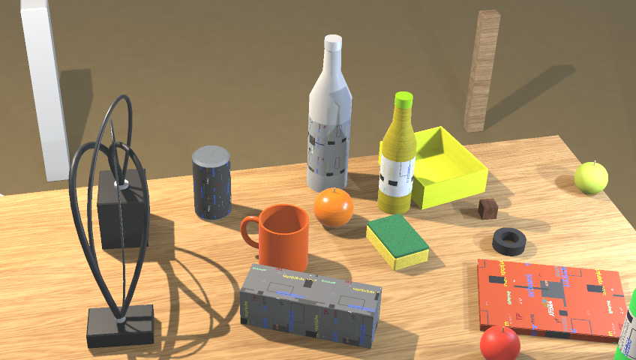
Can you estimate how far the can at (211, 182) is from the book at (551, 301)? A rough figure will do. 0.6 meters
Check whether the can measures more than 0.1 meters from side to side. no
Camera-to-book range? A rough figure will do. 1.6 meters
